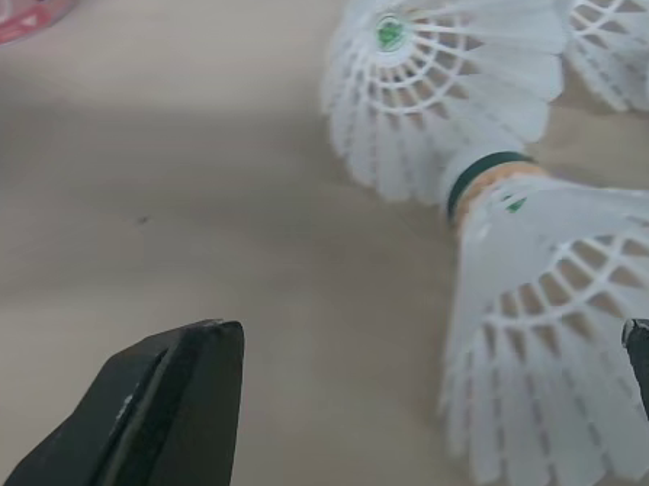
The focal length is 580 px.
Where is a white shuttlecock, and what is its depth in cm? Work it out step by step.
Pixel: (449, 44)
Endpoints: (329, 62), (562, 78)
Span in the image = sqrt((562 - 329)**2 + (78 - 62)**2) = 234 px
Physical span ~ 7.1 cm
Depth = focal length * physical span / span in the image = 580 * 7.1 / 234 = 17.6 cm
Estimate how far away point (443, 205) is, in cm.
15.0
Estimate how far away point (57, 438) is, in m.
0.060
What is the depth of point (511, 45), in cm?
16.3
